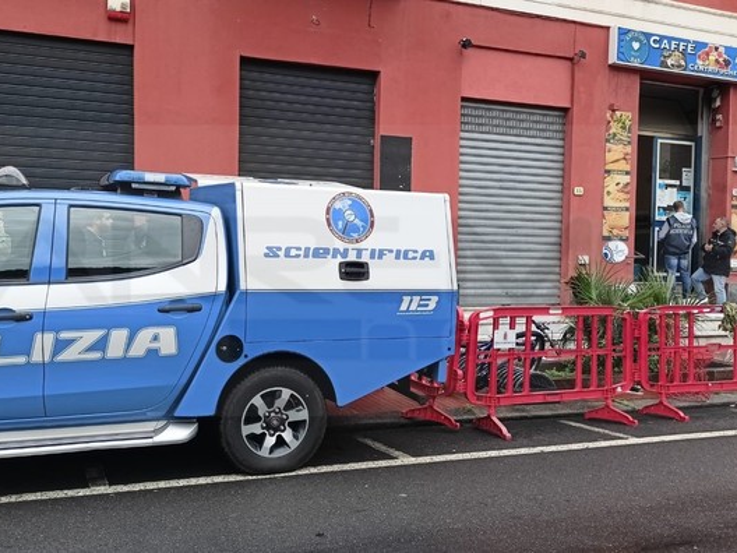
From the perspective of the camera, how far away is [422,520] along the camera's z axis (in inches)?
187

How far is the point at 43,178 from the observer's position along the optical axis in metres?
9.44

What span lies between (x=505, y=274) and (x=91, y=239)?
857 cm

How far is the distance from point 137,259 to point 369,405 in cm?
341

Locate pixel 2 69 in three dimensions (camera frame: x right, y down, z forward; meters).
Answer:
(-4.45, -2.52, 9.17)

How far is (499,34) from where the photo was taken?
12.0 meters

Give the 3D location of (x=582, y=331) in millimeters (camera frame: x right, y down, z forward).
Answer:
(2057, 531, 7614)

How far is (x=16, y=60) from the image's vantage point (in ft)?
30.3

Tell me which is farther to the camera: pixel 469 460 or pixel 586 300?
pixel 586 300

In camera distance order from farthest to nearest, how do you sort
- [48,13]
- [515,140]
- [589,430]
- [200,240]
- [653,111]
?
1. [653,111]
2. [515,140]
3. [48,13]
4. [589,430]
5. [200,240]

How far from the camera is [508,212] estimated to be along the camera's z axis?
12.6 meters

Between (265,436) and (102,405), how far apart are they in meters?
1.16

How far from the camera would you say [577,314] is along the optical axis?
748 centimetres

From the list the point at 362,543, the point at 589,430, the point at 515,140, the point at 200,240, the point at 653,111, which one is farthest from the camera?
the point at 653,111

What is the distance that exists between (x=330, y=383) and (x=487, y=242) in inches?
284

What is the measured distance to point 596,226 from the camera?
12941 millimetres

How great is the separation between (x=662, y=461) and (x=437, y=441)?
1786mm

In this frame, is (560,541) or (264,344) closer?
(560,541)

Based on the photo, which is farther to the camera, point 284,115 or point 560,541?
point 284,115

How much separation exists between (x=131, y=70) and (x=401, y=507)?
7.15 m

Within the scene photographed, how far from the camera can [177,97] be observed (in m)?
9.89

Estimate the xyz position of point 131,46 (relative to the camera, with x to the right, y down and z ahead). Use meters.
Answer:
(-3.02, -2.94, 9.74)

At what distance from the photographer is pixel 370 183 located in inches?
448
